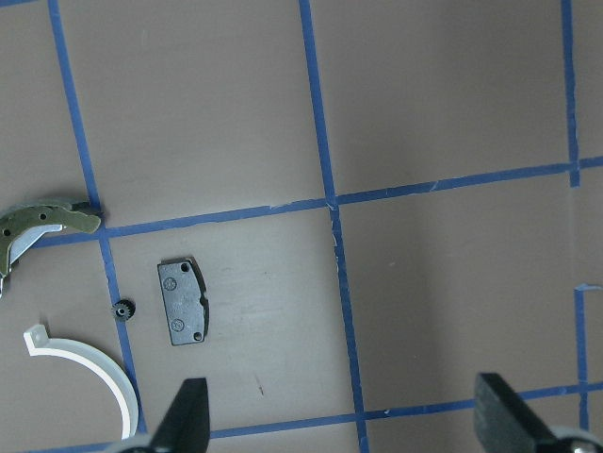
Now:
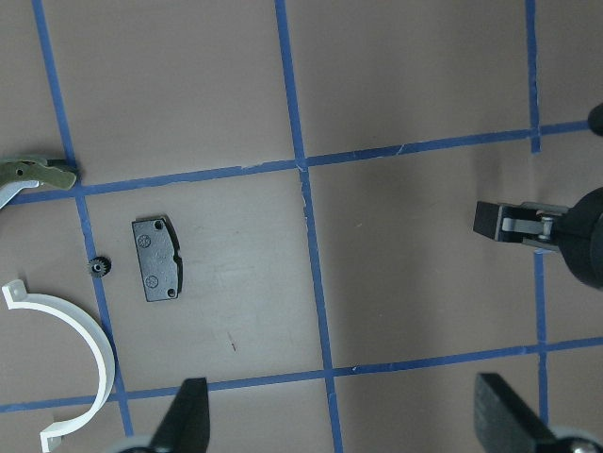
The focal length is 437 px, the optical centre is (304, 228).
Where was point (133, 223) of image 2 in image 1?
[158, 265]
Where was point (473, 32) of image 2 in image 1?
[508, 65]
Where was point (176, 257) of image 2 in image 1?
[203, 299]
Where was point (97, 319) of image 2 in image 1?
[120, 364]
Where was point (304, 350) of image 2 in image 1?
[336, 393]
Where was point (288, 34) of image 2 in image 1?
[317, 71]
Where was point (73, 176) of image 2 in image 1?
[98, 219]
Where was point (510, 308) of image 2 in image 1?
[549, 347]
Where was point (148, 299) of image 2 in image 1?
[173, 343]
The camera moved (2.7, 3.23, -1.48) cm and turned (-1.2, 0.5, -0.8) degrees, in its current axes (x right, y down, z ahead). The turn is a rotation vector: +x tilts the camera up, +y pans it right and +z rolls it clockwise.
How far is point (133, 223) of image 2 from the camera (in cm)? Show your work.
Same point in image 1: (158, 265)
Lens distortion: small
Corrected for the turn = (158, 265) rotated by (1.2, -0.5, 0.8) degrees = (154, 254)
Parallax in y = 254 − 223 = 31 px
Pixels from centre = 254 − 228 = 26 px
Depth = (focal length × move down − pixels from centre × move ahead) ÷ parallax = (437 × 3.23 − 26 × (-1.48)) ÷ 31 = (1411.51 − (-38.48)) ÷ 31 = 1449.99 ÷ 31 = 46.8 cm
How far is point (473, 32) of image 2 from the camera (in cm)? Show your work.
Same point in image 1: (508, 65)
Lens distortion: small
Corrected for the turn = (508, 65) rotated by (1.2, -0.5, 0.8) degrees = (507, 58)
Parallax in x = 507 − 473 = 34 px
Pixels from centre = 507 − 304 = 203 px
Depth = (focal length × move right − pixels from centre × move ahead) ÷ parallax = (437 × 2.7 − 203 × (-1.48)) ÷ 34 = (1179.9 − (-300.44)) ÷ 34 = 1480.34 ÷ 34 = 43.5 cm
